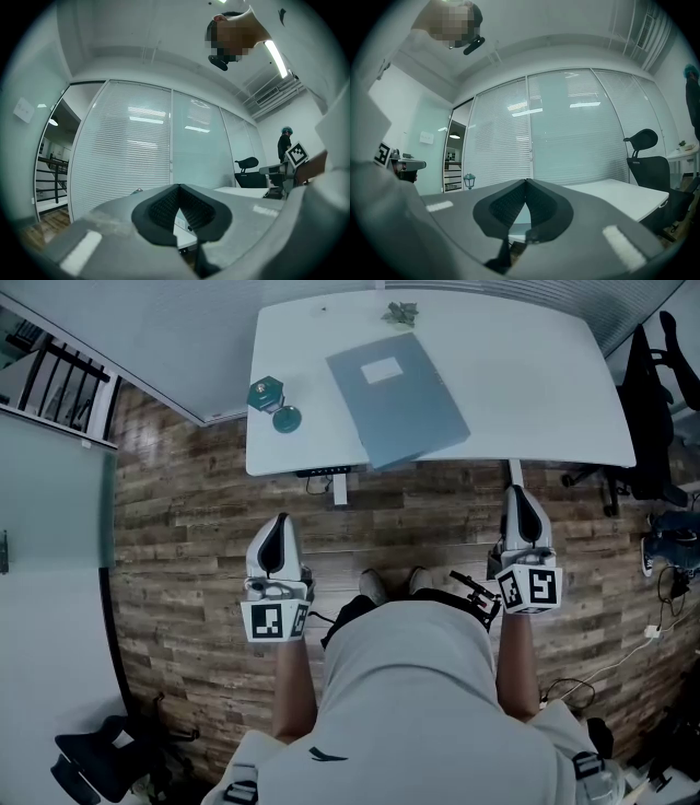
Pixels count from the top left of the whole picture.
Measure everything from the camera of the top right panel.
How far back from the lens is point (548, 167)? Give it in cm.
approximately 77.0 cm
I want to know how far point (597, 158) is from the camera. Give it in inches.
approximately 25.1 in
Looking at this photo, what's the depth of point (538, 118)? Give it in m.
approximately 0.914 m
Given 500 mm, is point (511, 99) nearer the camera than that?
nope
